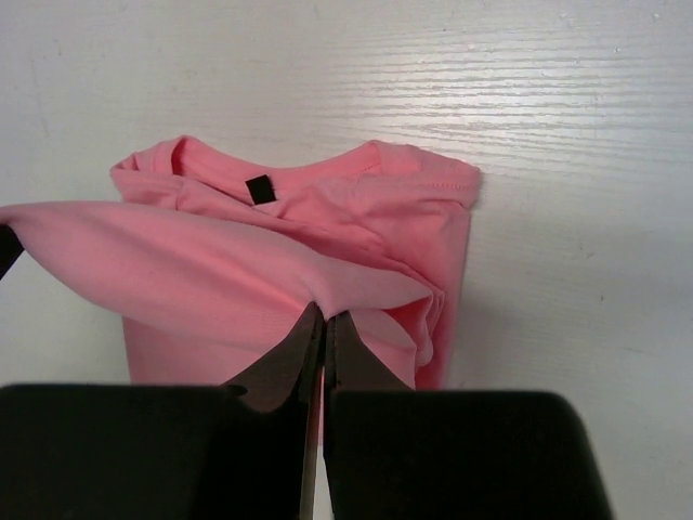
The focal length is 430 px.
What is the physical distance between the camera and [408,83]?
23.0cm

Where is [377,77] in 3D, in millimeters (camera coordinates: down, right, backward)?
(-105, 17, -235)

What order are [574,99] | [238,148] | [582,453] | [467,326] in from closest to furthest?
[582,453]
[574,99]
[467,326]
[238,148]

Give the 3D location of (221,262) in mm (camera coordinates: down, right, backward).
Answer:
(-2, -49, -166)

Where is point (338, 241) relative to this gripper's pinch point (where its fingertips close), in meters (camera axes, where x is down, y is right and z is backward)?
(-0.031, 0.001, -0.099)

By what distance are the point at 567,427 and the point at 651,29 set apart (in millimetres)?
230

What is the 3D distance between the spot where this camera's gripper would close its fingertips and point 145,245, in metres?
0.087

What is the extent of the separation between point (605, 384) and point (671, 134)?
0.128 m

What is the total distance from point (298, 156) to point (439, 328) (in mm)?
133

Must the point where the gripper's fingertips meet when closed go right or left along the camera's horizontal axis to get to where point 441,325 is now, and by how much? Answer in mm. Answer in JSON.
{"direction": "right", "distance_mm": 60}

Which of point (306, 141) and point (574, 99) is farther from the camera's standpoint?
point (306, 141)

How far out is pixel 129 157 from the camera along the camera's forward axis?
29.6 cm

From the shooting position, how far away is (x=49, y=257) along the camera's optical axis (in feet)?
0.626

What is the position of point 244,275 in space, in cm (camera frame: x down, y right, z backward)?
(0.4, -3.9, -16.3)

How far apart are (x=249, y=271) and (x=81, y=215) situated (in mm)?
89

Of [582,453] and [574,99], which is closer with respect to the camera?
[582,453]

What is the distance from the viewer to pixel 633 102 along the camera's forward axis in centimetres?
19.6

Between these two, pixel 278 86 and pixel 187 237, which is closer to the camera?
pixel 187 237

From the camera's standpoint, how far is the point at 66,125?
1.061 ft

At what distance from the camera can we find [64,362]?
38.1cm

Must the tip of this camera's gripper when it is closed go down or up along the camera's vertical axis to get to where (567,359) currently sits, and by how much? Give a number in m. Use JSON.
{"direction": "down", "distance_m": 0.034}

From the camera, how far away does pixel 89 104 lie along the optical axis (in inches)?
12.27

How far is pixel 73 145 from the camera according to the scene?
0.326 metres

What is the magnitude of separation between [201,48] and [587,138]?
9.18 inches

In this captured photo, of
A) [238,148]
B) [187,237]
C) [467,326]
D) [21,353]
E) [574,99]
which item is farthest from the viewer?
[21,353]

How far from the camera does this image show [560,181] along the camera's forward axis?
0.213 metres

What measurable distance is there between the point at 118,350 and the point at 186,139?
189 mm
